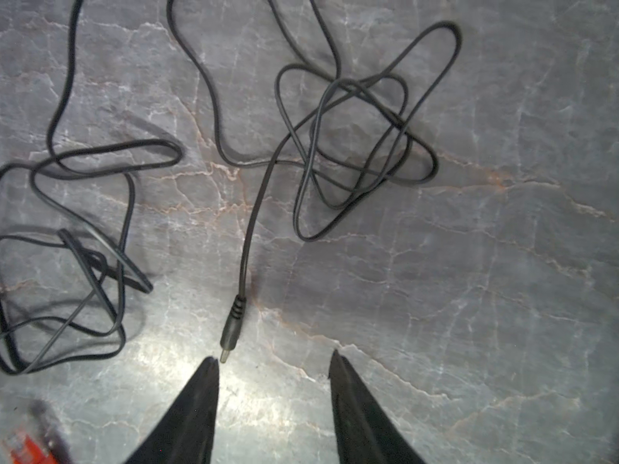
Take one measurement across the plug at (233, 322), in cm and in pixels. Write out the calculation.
True span ≈ 3.3 cm
Edge pixels: (222, 362), (241, 296)
Span in the image = √((241 - 222)² + (362 - 296)²) = 69 px
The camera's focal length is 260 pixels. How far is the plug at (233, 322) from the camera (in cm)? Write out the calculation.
Distance = focal length · true span / span in the image = 260 · 3.3 / 69 = 12.4 cm
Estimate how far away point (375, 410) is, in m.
0.070
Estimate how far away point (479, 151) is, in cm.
12.1
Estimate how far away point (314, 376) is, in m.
0.130
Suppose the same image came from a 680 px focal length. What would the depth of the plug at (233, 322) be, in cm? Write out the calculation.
Distance = focal length · true span / span in the image = 680 · 3.3 / 69 = 32.5 cm
